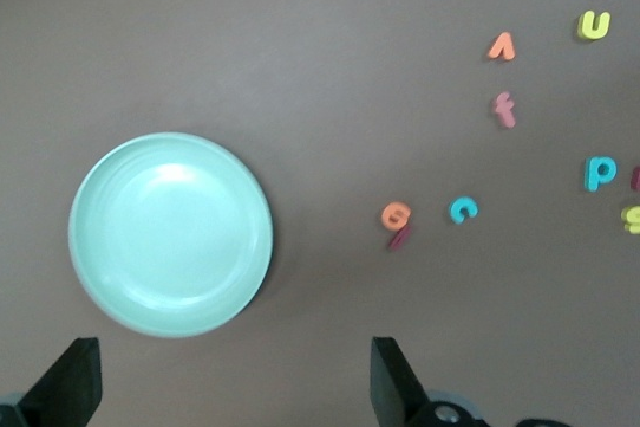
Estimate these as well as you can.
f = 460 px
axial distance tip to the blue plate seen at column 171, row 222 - 294 millimeters.
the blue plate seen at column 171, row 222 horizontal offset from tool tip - Left by 84 millimeters.
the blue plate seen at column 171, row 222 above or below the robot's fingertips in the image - Above.
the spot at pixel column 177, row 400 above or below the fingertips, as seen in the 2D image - Below.
